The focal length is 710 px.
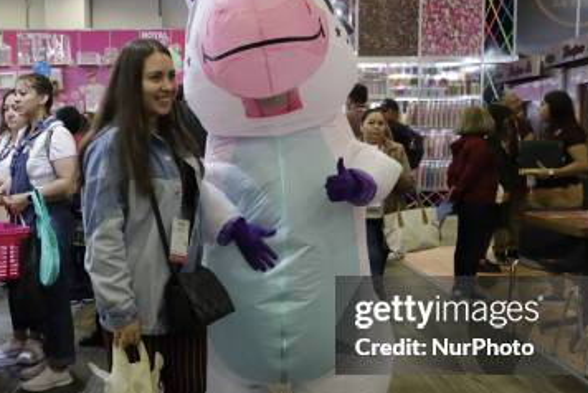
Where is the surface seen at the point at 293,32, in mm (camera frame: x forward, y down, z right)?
(2254, -514, -4)

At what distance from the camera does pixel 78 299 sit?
5266 mm

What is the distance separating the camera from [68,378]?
11.5ft

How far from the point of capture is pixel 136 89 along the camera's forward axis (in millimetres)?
2161

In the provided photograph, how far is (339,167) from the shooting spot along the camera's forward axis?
2.37 metres

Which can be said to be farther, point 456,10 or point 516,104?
point 456,10

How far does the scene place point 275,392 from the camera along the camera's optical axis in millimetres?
3514

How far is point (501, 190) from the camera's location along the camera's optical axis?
5.42 m

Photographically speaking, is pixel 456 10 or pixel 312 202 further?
pixel 456 10

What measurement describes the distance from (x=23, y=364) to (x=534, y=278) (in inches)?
131

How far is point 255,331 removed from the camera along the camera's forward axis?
2372mm

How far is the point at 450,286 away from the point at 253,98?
3.55m

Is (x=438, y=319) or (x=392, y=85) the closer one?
(x=438, y=319)

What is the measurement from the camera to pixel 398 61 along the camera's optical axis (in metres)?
7.96

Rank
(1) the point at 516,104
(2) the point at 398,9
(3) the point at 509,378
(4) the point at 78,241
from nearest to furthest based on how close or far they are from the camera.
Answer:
(3) the point at 509,378 < (4) the point at 78,241 < (1) the point at 516,104 < (2) the point at 398,9

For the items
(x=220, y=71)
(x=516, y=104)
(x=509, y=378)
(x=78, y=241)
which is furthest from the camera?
(x=516, y=104)

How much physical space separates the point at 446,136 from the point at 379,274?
179 inches

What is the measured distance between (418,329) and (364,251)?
88.9 inches

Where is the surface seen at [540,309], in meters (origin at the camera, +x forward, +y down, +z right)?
(4.69, 0.73, 1.58)

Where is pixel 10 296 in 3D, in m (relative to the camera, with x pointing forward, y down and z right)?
(3.67, 0.53, -1.49)

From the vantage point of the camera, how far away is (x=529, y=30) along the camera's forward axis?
818 centimetres

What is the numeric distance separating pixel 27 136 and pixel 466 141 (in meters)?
2.59

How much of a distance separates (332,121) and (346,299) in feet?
2.03
